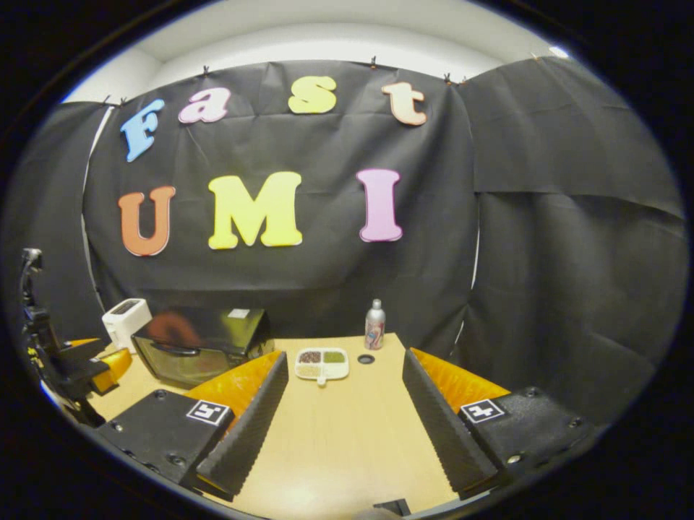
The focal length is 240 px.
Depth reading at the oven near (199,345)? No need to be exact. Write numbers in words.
forty-one centimetres
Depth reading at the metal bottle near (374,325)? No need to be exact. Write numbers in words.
seventy-three centimetres
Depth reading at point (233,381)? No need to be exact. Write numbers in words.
ten centimetres
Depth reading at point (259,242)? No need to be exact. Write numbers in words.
eighty-one centimetres
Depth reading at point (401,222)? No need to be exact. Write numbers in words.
ninety-one centimetres
